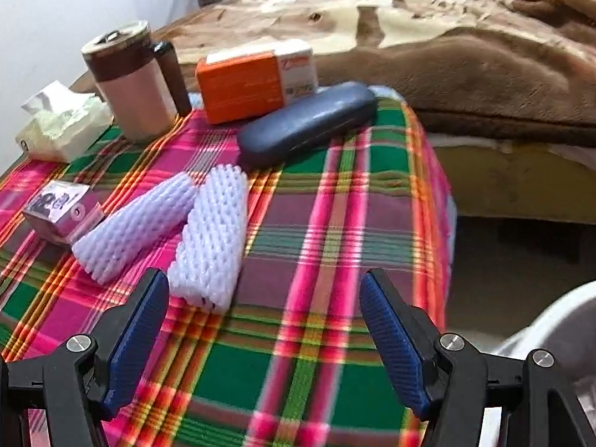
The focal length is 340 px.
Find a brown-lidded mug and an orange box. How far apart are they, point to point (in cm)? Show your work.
Brown-lidded mug: at (133, 82), depth ≈ 34.8 cm
Orange box: at (253, 82), depth ≈ 34.9 cm
Offset across the image ≈ 13.2 cm
Depth offset = 34.9 - 34.8 = 0.1 cm
Straight-line distance = √(offset across the image² + depth offset²) = √(13.2² + 0.1²) = 13.2 cm
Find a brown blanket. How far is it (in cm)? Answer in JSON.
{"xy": [491, 60], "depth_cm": 44.0}
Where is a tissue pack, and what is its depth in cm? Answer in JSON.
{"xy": [64, 127], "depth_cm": 38.6}
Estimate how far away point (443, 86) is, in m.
0.469
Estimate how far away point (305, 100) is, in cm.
32.8
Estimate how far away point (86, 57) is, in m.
0.328
